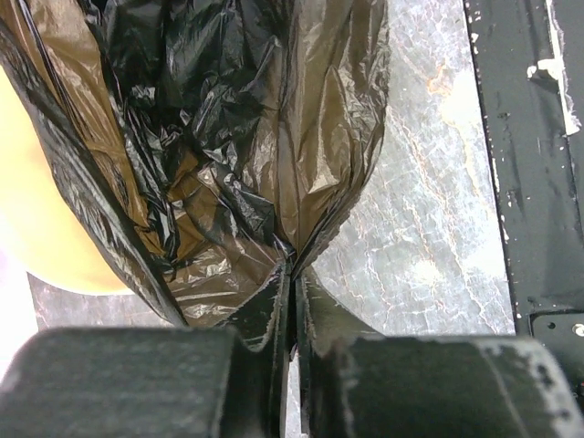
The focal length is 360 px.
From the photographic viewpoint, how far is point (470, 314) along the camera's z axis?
35.3 cm

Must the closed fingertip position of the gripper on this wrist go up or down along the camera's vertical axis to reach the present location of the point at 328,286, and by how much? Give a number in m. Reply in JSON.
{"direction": "down", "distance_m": 0.055}

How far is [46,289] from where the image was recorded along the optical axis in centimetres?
58.2

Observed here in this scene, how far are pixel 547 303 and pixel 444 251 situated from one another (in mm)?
100

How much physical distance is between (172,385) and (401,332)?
21 mm

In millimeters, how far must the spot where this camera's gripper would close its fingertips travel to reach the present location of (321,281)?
265

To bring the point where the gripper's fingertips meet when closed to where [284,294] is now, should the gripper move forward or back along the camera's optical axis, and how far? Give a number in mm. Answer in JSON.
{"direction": "back", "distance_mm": 46}

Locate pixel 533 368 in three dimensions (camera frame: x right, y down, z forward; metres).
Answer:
(0.021, 0.013, 0.032)

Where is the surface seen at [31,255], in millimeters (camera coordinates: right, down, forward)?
(-164, 22, 218)

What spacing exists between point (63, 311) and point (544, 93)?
2.299 ft

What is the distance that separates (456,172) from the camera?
346 millimetres

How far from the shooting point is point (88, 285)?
0.658 feet

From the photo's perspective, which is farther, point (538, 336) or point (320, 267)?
point (320, 267)

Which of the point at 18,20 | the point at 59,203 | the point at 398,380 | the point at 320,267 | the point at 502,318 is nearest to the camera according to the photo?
the point at 398,380

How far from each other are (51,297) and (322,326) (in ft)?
2.144

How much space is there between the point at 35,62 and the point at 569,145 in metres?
0.386

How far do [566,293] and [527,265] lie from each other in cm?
3.9

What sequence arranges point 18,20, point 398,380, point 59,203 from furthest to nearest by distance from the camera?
point 59,203
point 18,20
point 398,380

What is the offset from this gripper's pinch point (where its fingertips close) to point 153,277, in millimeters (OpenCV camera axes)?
(-64, 7, 14)

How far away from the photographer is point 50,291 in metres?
0.578

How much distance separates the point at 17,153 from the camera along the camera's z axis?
25.8 cm

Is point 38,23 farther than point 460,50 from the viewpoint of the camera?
No

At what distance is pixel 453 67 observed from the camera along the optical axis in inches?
13.33

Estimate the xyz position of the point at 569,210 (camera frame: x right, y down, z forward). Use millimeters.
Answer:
(242, -9, 315)

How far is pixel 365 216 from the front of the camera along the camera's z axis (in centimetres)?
38.2

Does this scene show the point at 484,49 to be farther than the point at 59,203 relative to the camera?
Yes

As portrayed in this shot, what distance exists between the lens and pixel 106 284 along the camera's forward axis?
0.202 m
